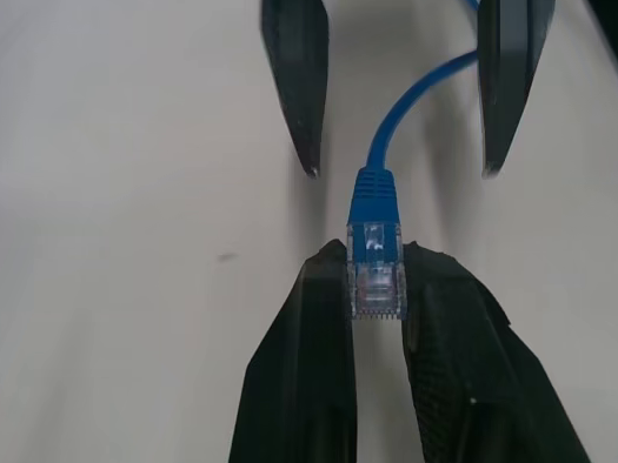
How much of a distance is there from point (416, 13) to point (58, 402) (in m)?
0.23

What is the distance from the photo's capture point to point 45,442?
15.2cm

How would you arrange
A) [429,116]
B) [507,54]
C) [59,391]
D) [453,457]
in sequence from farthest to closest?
[429,116] → [59,391] → [507,54] → [453,457]

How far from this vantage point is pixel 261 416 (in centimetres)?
6.2

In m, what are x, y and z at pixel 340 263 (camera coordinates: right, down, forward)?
(0.006, 0.006, 0.086)

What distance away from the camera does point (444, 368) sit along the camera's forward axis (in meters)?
0.06

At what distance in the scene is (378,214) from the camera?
9.6 centimetres

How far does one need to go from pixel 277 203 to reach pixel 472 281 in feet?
0.39

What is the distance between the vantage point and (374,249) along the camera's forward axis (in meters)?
0.09

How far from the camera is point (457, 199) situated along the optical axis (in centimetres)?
16.9

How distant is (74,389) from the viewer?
6.29 inches

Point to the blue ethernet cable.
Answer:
(412, 99)

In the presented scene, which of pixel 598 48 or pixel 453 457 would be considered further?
pixel 598 48

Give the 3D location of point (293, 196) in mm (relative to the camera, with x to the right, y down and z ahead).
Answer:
(-6, -14, 187)

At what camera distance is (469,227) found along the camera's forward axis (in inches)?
6.35

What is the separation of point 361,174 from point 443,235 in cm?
6.7

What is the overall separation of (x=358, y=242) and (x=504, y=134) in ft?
0.16
